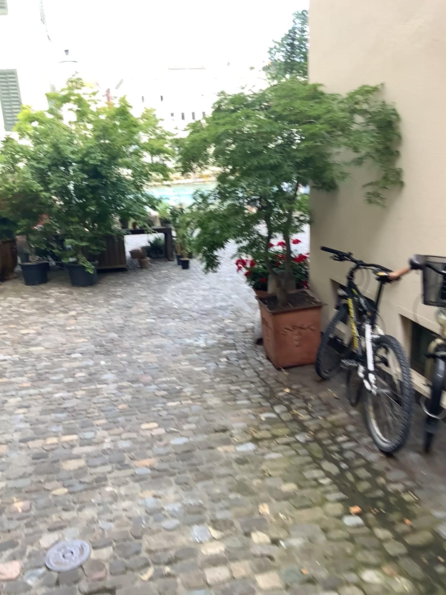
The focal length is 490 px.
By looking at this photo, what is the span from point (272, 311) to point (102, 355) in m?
1.73

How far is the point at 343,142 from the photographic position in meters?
3.22

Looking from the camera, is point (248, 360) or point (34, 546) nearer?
point (34, 546)

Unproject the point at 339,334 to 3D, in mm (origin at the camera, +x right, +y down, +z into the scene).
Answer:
(934, 349, 3941)

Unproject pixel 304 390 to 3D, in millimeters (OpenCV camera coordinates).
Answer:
(628, 759, 3768)

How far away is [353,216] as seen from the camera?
396cm

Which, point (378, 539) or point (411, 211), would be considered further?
point (411, 211)

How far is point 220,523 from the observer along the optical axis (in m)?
2.30

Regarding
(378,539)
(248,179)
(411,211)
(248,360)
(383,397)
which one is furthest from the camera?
(248,360)

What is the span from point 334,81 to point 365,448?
285 cm

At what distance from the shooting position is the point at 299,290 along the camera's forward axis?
460 cm

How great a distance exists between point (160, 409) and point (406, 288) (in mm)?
1910

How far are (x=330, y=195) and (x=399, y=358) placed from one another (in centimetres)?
197

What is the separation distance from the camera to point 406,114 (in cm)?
310

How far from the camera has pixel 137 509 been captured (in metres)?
2.43

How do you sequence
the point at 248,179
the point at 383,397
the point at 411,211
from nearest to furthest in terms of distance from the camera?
the point at 383,397
the point at 411,211
the point at 248,179

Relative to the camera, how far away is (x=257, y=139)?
3.39 meters

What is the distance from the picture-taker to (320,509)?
2383 mm

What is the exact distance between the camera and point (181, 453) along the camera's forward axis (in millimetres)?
2938

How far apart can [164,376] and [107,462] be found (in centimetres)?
136

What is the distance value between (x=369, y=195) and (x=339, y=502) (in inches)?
82.1

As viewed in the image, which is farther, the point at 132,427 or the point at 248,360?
the point at 248,360

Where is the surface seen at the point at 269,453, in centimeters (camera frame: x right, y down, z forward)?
(28, 95, 291)
